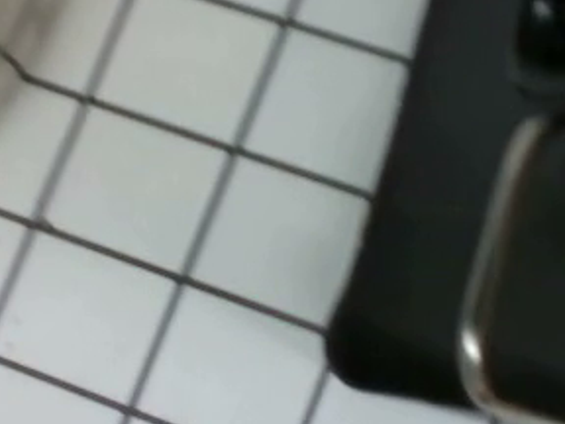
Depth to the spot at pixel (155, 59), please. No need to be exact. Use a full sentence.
From the viewpoint of this photo, the spot at pixel (155, 59) is 0.35 meters away.
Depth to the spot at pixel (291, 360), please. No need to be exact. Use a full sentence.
From the viewpoint of this photo, the spot at pixel (291, 360) is 0.33 meters away.
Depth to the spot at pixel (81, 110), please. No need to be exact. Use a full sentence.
From the viewpoint of this photo, the spot at pixel (81, 110) is 0.36 meters away.
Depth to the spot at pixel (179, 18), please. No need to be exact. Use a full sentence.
From the viewpoint of this photo, the spot at pixel (179, 18) is 0.35 meters away.
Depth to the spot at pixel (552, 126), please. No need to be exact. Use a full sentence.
From the viewpoint of this photo, the spot at pixel (552, 126) is 0.32 meters away.
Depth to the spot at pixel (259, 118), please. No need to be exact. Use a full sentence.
From the viewpoint of this photo, the spot at pixel (259, 118) is 0.34 meters away.
